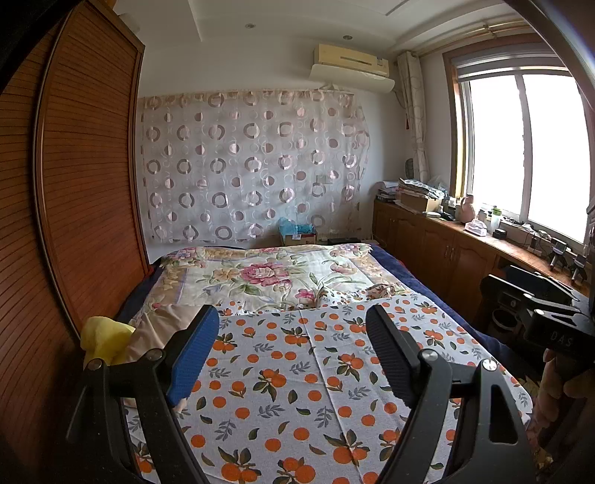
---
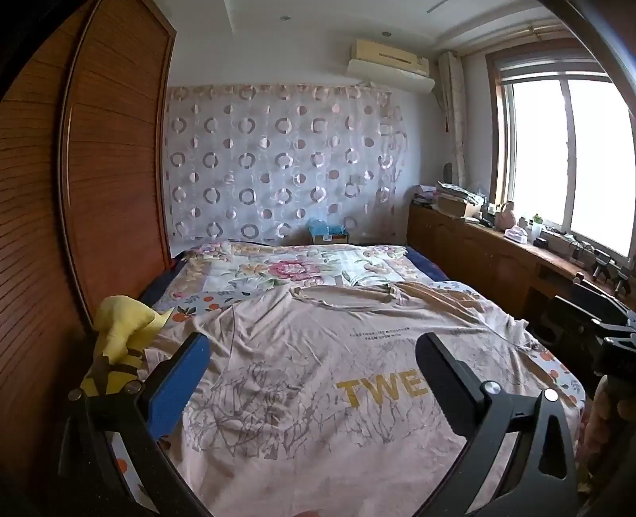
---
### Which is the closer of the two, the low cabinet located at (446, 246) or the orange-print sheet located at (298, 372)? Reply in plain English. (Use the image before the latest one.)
The orange-print sheet.

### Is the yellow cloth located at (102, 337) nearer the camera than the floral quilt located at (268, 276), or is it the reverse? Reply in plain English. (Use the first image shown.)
The yellow cloth, it seems.

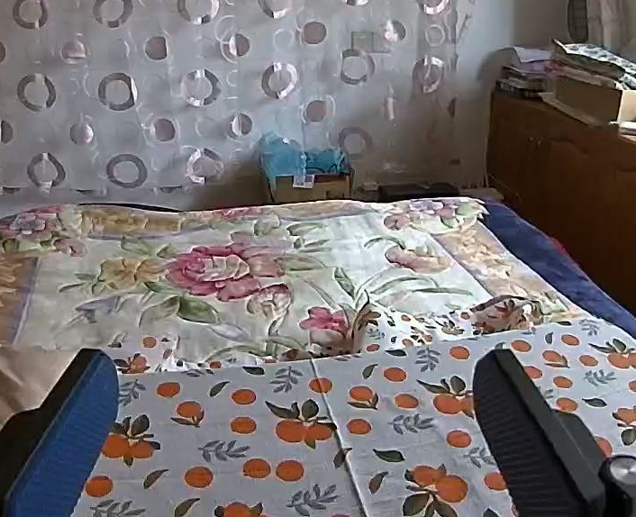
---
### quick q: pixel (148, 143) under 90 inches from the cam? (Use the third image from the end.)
yes

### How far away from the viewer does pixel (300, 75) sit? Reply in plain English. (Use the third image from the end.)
It's about 64.9 inches away.

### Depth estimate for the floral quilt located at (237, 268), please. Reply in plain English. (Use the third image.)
46.9 inches from the camera.

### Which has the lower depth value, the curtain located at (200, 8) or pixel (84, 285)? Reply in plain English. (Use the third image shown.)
Pixel (84, 285) is closer to the camera.

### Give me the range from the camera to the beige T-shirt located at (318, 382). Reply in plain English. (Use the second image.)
It's about 10.5 inches away.

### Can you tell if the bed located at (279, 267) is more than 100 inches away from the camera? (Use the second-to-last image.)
no

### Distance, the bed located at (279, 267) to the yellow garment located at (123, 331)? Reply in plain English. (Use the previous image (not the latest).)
About 35.3 inches.

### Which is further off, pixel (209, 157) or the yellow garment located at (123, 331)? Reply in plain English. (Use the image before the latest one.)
It would be pixel (209, 157).

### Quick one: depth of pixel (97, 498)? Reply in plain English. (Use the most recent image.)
It's about 13.1 inches away.

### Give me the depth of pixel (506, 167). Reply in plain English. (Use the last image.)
It's roughly 85.6 inches from the lens.

